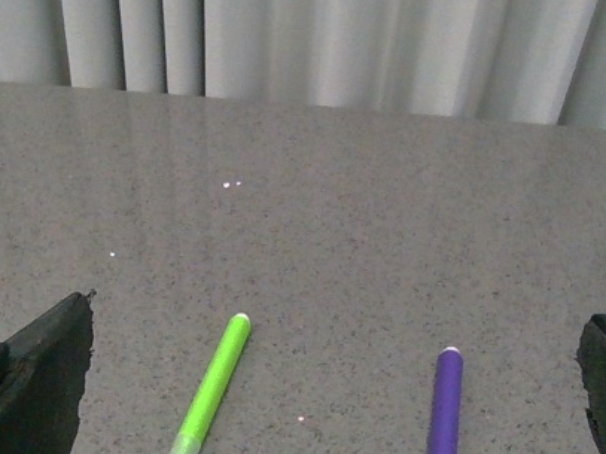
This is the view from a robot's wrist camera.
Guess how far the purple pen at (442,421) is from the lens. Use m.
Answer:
0.356
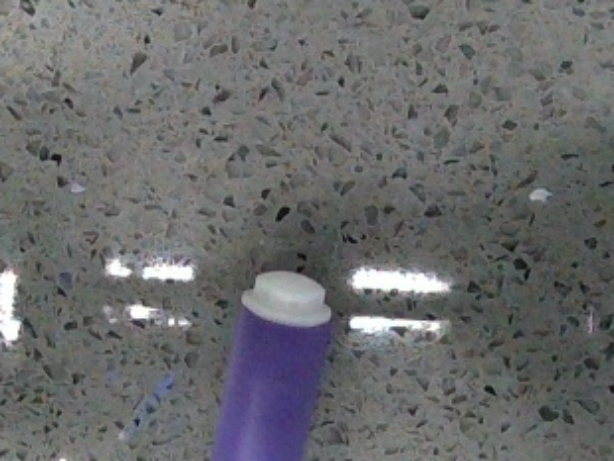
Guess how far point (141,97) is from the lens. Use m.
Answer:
0.126
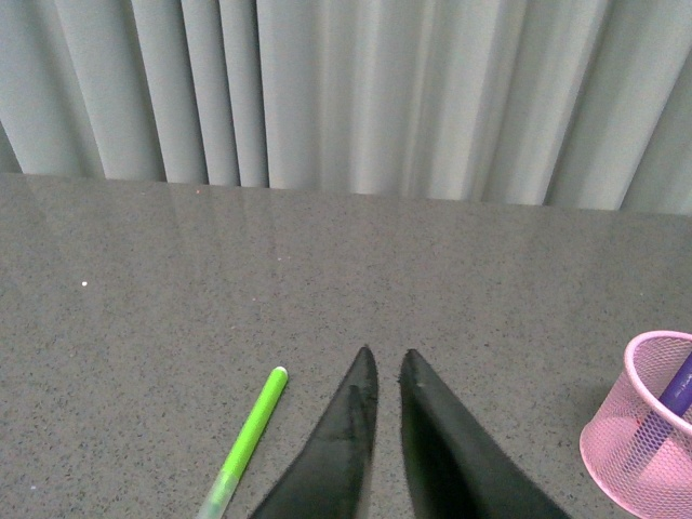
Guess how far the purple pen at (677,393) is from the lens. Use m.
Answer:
0.271
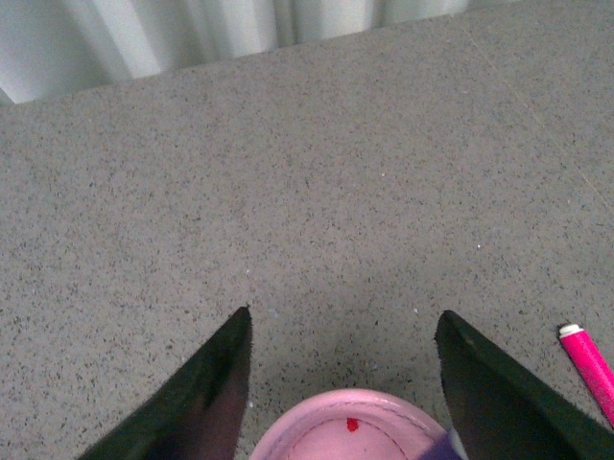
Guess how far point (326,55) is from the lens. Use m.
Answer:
0.433
